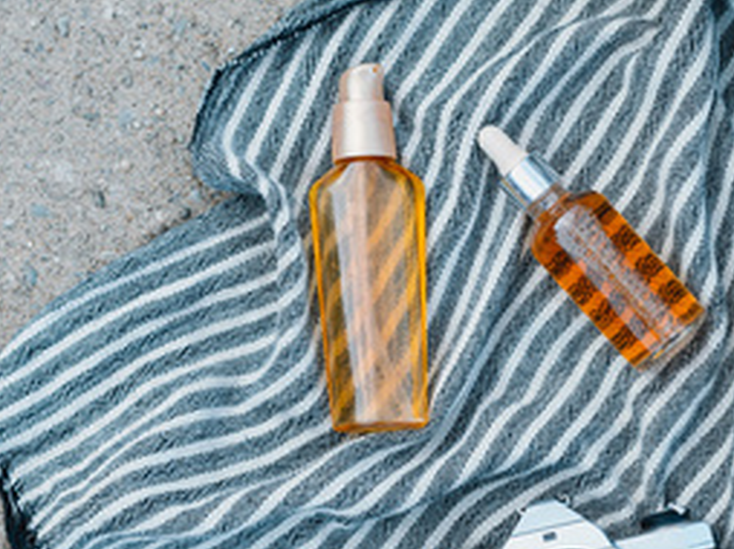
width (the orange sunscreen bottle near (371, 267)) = 43mm
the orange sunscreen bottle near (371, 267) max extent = 147mm
